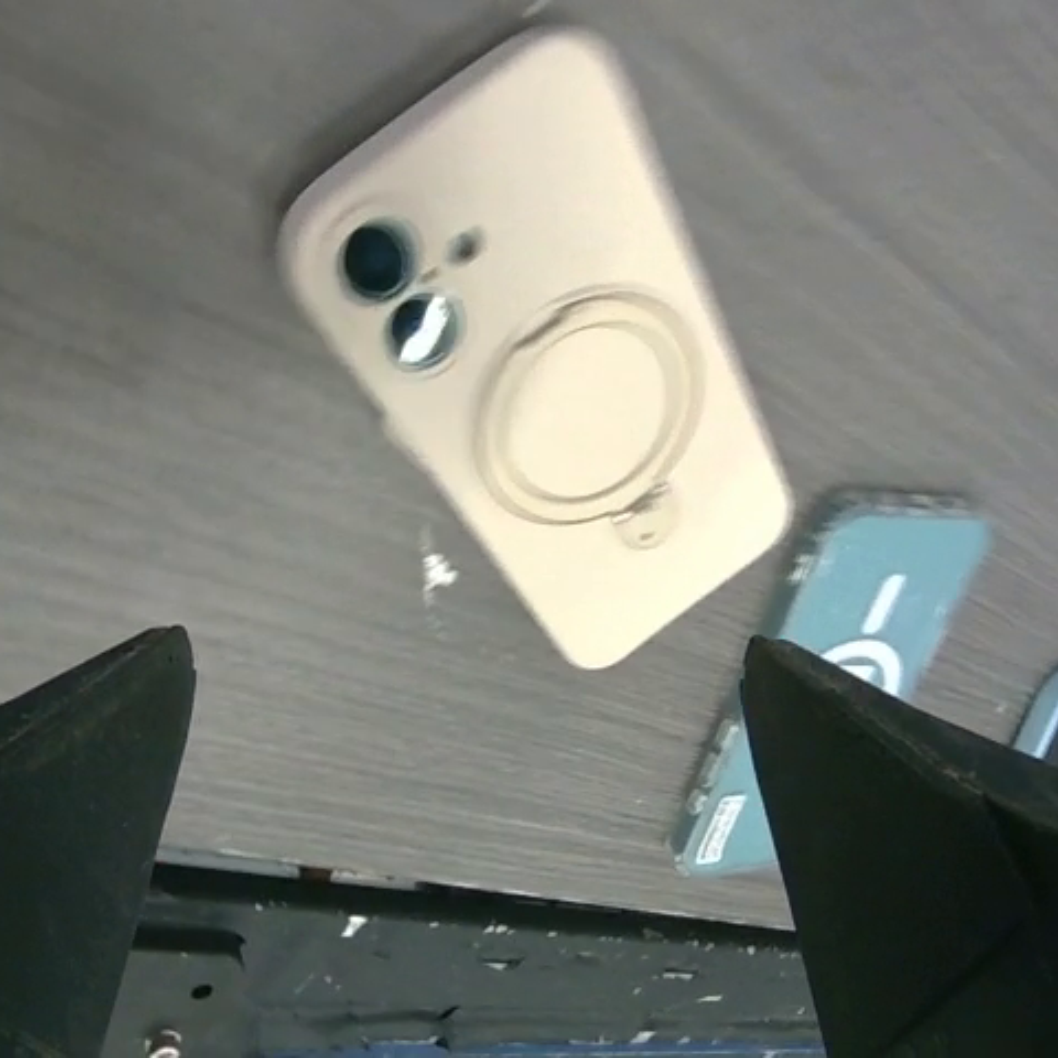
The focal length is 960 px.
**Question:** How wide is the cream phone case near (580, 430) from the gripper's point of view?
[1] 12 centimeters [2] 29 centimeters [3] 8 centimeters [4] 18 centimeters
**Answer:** 3

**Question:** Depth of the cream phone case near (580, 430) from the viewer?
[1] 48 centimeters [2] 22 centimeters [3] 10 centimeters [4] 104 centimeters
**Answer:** 2

